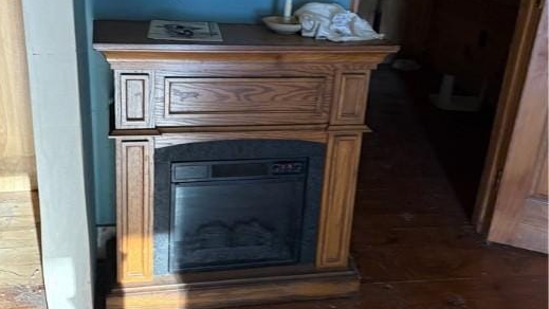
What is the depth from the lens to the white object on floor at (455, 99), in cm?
426.6
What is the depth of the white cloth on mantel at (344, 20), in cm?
189.8
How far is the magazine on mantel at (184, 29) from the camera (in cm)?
183.7
